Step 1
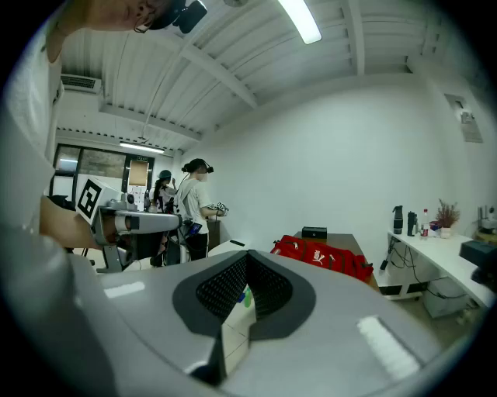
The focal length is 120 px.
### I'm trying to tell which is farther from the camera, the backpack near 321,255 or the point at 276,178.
the point at 276,178

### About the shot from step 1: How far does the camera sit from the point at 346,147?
3 feet

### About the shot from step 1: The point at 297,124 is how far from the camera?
4 feet

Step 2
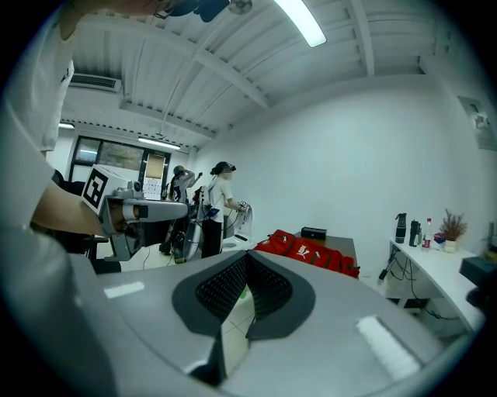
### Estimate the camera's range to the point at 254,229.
6 feet

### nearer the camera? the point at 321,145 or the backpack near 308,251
the backpack near 308,251

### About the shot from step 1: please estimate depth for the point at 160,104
5 feet

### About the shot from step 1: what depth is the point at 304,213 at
4 feet

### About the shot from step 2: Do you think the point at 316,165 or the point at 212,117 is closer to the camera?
the point at 316,165

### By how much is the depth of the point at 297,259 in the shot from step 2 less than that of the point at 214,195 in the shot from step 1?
6 feet

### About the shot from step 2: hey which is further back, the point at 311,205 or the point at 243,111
the point at 243,111

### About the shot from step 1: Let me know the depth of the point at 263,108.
5 feet

